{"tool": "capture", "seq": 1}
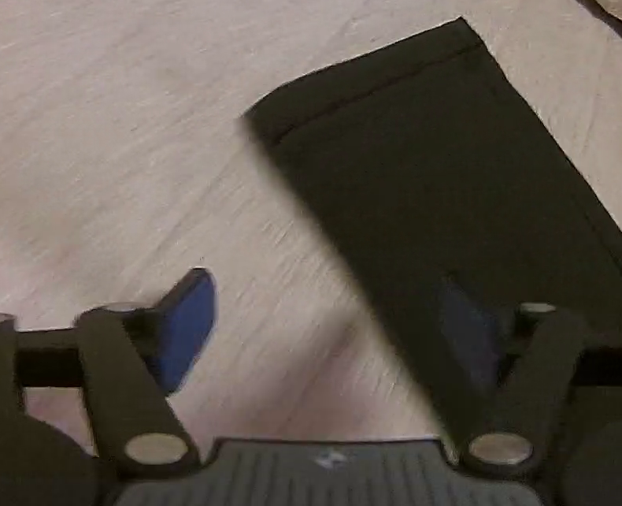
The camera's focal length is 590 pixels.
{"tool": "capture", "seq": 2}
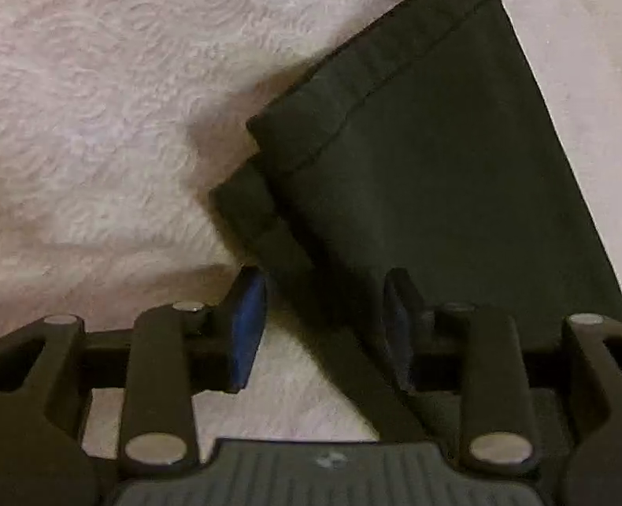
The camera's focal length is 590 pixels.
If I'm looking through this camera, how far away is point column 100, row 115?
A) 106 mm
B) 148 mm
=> B
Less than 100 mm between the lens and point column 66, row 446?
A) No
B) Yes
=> B
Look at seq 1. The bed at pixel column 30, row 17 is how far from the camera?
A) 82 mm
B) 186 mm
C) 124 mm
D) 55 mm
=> B
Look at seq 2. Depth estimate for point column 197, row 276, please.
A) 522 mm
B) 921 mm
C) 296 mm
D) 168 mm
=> D
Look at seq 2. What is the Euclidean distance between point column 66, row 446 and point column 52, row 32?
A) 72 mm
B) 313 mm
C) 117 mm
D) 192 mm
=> C
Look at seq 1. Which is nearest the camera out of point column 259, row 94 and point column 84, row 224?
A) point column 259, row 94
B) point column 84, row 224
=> B
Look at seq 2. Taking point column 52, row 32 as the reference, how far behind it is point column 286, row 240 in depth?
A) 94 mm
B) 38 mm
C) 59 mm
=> B
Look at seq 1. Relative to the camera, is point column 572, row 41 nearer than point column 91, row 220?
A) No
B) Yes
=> A
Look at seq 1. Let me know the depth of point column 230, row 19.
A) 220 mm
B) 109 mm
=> A
